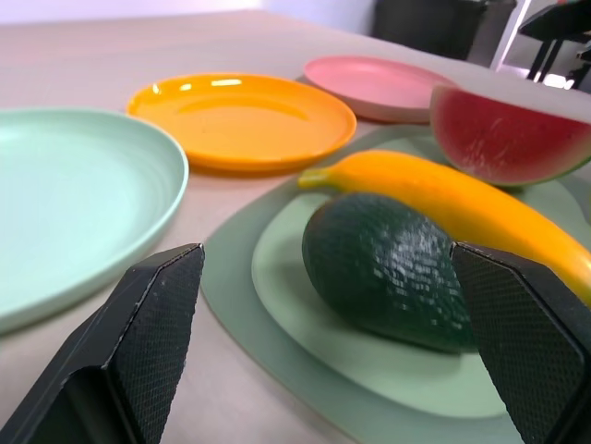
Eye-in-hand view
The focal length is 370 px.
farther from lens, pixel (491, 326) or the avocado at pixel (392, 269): the avocado at pixel (392, 269)
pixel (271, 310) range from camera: 16.3 cm
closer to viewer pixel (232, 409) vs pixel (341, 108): pixel (232, 409)
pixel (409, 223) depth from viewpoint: 13.9 cm
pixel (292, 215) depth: 22.0 cm
